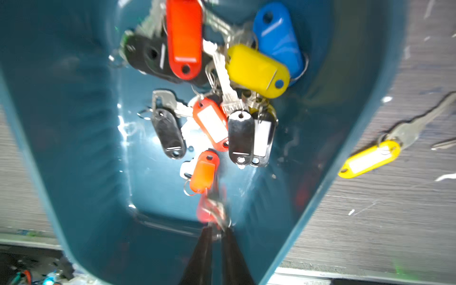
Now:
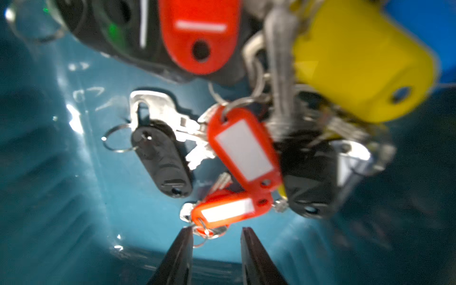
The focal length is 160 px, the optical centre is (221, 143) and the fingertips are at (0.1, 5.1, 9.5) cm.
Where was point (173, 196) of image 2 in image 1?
[174, 158]
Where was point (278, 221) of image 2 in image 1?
[243, 178]
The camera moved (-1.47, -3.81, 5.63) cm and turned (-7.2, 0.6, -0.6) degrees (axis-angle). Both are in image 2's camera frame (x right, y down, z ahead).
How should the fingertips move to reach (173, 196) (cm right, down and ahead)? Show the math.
In image 1: (174, 158)
Lens distortion: small
Without the rotation = (174, 158) rotated by (7.2, -0.6, 0.6) degrees = (172, 137)
Shift in y = 137 − 196 = -59 px
Pixels from centre = 137 − 143 = -6 px
Depth = (focal length × move down − pixels from centre × move ahead) ÷ shift = (160 × (-3.81) − (-6) × 5.63) ÷ (-59) = (-609.6 − (-33.78)) ÷ (-59) = -575.82 ÷ (-59) = 9.8 cm
Right of the camera ≈ -2.9 cm
Down from the camera ≈ 3.0 cm
Offset = (right, down, depth) − fingertips = (-2.9, 3.0, 9.8) − (0.1, 5.1, 9.5) = (-3.0, -2.1, 0.3) cm
Between the fingers? maybe
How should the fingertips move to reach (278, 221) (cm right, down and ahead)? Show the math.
In image 1: (243, 178)
Lens distortion: small
Without the rotation = (243, 178) rotated by (7.2, -0.6, 0.6) degrees = (241, 158)
Shift in y = 158 − 221 = -63 px
Pixels from centre = 158 − 143 = 15 px
Depth = (focal length × move down − pixels from centre × move ahead) ÷ shift = (160 × (-3.81) − 15 × 5.63) ÷ (-63) = (-609.6 − 84.45) ÷ (-63) = -694.05 ÷ (-63) = 11.0 cm
Right of the camera ≈ 3.9 cm
Down from the camera ≈ 5.1 cm
Offset = (right, down, depth) − fingertips = (3.9, 5.1, 11.0) − (0.1, 5.1, 9.5) = (3.8, 0.0, 1.5) cm
Between the fingers? maybe
